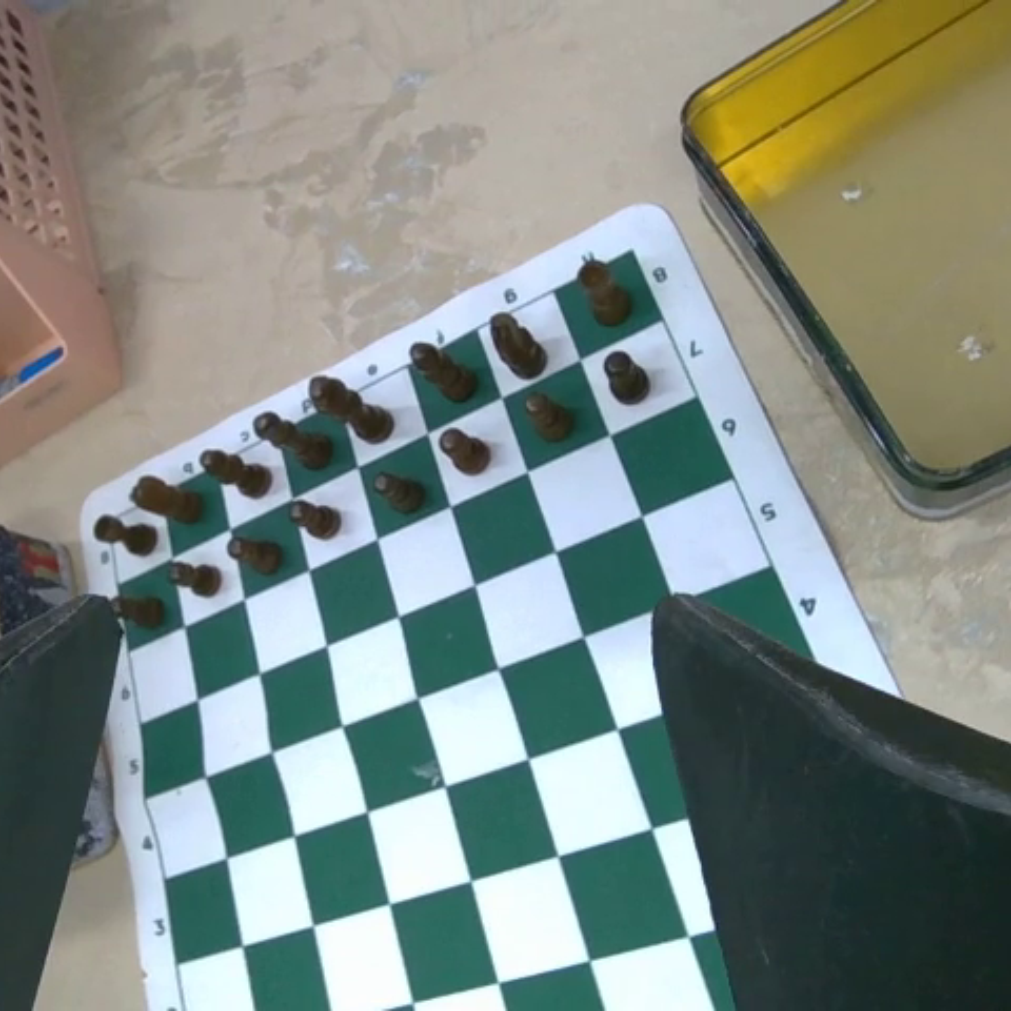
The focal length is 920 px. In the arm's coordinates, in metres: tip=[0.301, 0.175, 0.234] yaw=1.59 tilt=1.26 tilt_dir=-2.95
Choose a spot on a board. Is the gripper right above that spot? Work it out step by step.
Board: at (403, 801)
Going straight down, the gripper lands at: (677, 726)
Gap right in the image ~ -0.111 m
Gap up in the image ~ -0.024 m
Image right, in the arm's axes = (cos(yaw), sin(yaw)) = (cos(1.59), sin(1.59)) = (-0.019, 1.000)
Image up, in the arm's axes = (-sin(yaw), cos(yaw)) = (-1.000, -0.019)
Move = gap right * image right + gap up * image up = -0.111 * (-0.019, 1.000) + (-0.024) * (-1.000, -0.019) = (0.026, -0.111) m
Goal = tip + move = (0.301, 0.175) + (0.026, -0.111) = (0.327, 0.064) m
Length of the move = sqrt(0.026**2 + (-0.111)**2) = 0.114 m
Lined up (within 0.02 m)? 0.114 >= 0.02, so no
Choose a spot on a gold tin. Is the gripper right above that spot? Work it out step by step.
Gold tin: at (980, 163)
Going straight down, the gripper lands at: (677, 726)
Gap right in the image ~ 0.131 m
Gap up in the image ~ 0.195 m
Image right, in the arm's axes = (cos(yaw), sin(yaw)) = (cos(1.59), sin(1.59)) = (-0.019, 1.000)
Image up, in the arm's axes = (-sin(yaw), cos(yaw)) = (-1.000, -0.019)
Move = gap right * image right + gap up * image up = 0.131 * (-0.019, 1.000) + 0.195 * (-1.000, -0.019) = (-0.197, 0.127) m
Goal = tip + move = (0.301, 0.175) + (-0.197, 0.127) = (0.104, 0.302) m
Length of the move = sqrt((-0.197)**2 + 0.127**2) = 0.234 m
Lined up (within 0.02 m)? 0.234 >= 0.02, so no
